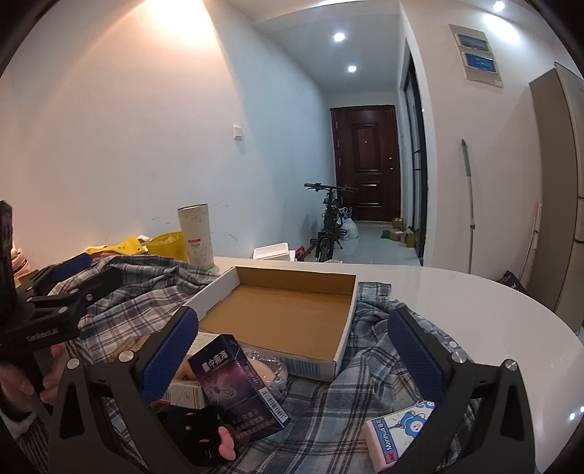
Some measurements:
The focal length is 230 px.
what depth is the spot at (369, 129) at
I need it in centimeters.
349 centimeters

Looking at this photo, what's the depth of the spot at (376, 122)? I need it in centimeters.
339 centimeters

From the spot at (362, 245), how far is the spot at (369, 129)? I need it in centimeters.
222 centimeters

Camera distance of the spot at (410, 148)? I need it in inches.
102 inches

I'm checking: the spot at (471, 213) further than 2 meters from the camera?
no

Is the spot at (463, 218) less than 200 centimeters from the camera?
yes

